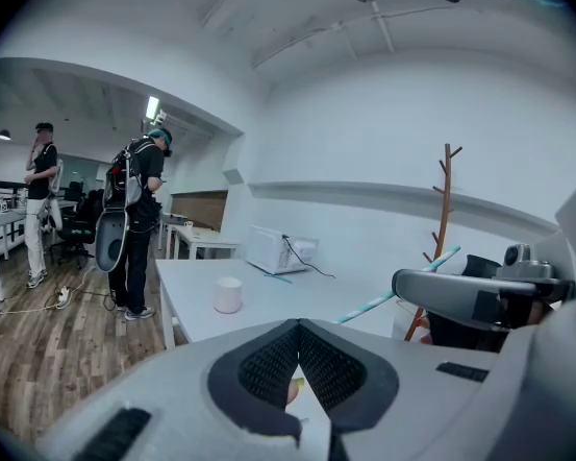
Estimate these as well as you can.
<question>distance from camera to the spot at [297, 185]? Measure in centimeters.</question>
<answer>156.9 centimeters from the camera.</answer>
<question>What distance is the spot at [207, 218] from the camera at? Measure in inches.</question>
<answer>Close to 117.9 inches.</answer>
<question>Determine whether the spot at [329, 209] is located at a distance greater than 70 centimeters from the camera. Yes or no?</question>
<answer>yes</answer>
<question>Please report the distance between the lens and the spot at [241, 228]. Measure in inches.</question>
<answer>I'd say 76.3 inches.</answer>
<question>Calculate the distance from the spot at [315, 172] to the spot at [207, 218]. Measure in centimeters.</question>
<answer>Best guess: 248.6 centimeters.</answer>
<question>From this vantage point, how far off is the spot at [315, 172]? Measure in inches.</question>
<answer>Maybe 53.2 inches.</answer>
